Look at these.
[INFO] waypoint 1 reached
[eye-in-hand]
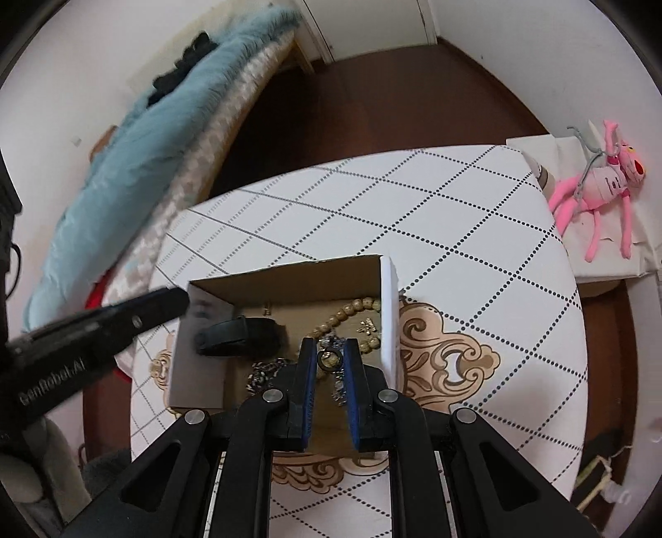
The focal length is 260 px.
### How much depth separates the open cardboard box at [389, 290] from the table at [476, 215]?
roughly 6.7 centimeters

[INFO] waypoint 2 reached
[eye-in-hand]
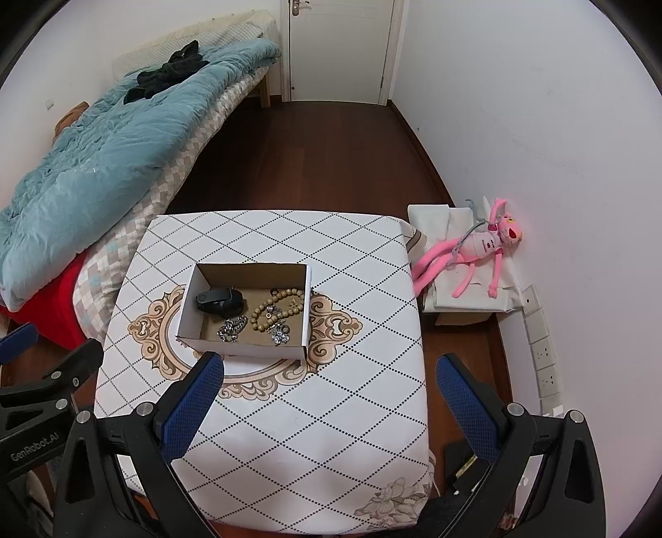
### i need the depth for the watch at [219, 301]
roughly 34.3 centimeters

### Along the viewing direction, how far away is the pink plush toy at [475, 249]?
roughly 73.1 centimeters

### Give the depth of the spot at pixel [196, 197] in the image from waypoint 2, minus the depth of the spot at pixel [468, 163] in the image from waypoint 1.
91.8 centimeters

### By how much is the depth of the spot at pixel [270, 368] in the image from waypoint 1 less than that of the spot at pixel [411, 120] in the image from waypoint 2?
125.6 centimeters

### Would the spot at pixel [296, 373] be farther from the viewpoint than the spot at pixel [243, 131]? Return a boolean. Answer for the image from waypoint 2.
false

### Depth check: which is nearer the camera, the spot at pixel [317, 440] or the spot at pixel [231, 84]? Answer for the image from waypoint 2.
the spot at pixel [317, 440]

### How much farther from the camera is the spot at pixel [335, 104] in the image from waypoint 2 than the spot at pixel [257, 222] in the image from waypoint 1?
151.7 centimeters

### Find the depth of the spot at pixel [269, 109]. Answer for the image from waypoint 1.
roughly 138.4 centimeters

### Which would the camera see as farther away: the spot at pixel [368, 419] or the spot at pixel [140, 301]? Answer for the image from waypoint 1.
the spot at pixel [140, 301]

